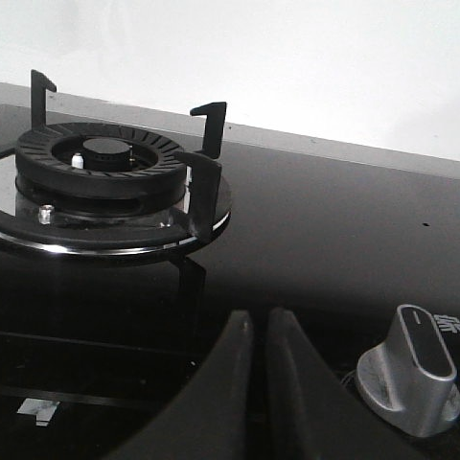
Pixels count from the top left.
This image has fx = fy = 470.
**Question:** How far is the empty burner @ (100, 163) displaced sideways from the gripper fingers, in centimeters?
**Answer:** left by 10.1

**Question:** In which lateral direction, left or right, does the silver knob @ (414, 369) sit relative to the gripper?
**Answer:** right

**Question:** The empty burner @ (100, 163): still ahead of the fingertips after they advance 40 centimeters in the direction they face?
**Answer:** Nope

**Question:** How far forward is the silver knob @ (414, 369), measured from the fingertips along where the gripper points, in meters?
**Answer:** 0.045

